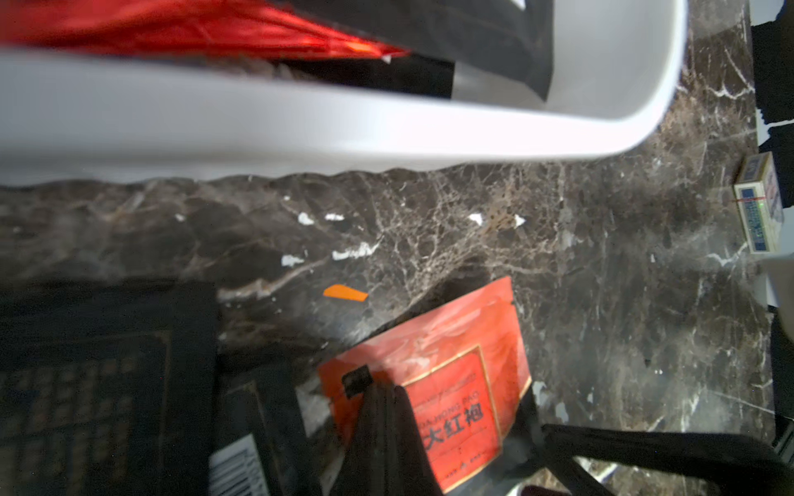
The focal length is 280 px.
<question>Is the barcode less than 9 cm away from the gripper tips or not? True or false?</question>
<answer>true</answer>
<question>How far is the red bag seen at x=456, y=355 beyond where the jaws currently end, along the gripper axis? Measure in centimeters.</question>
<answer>2</answer>
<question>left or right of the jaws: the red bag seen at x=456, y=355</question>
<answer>right</answer>
